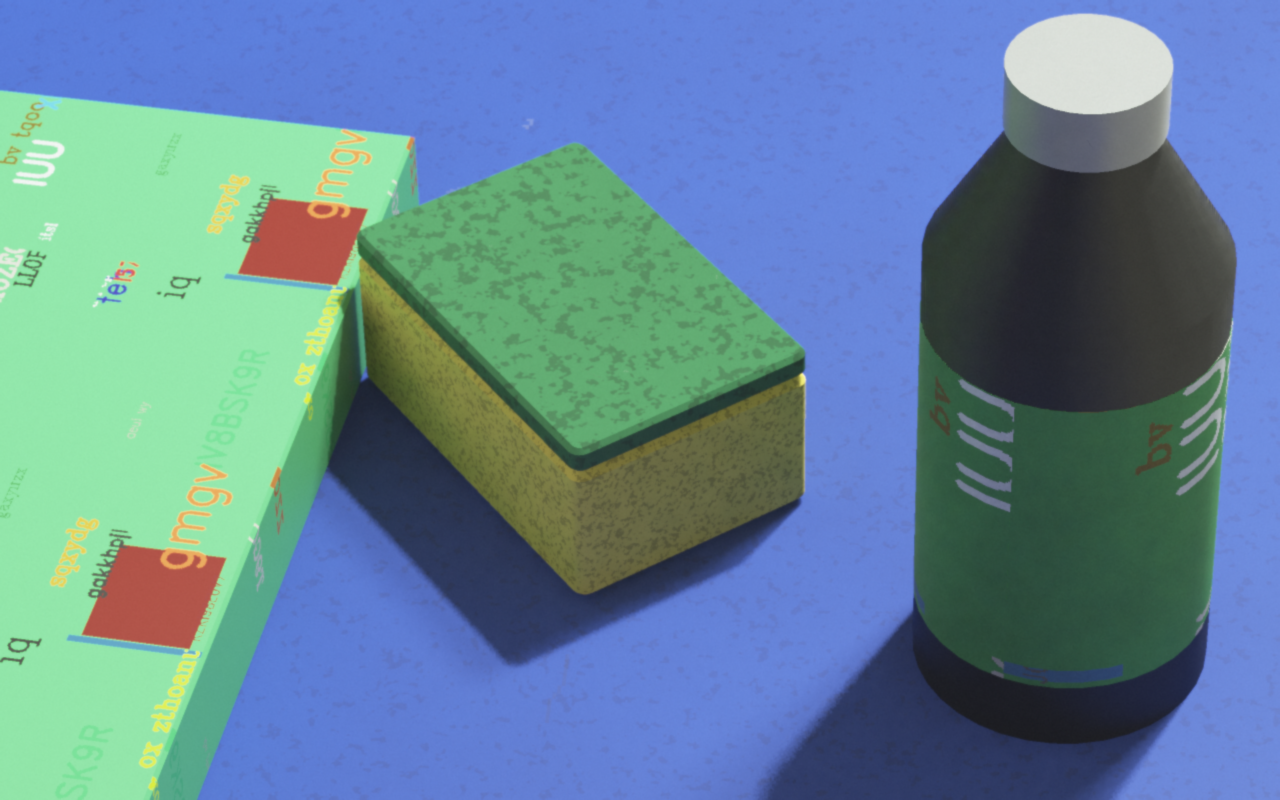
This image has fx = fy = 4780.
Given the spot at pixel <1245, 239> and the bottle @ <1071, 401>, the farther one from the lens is the spot at pixel <1245, 239>.
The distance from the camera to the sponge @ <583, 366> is 95cm.
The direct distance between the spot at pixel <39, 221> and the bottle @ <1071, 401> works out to 25cm.
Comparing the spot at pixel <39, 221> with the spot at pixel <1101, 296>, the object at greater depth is the spot at pixel <39, 221>.
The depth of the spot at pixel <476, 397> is 96cm.
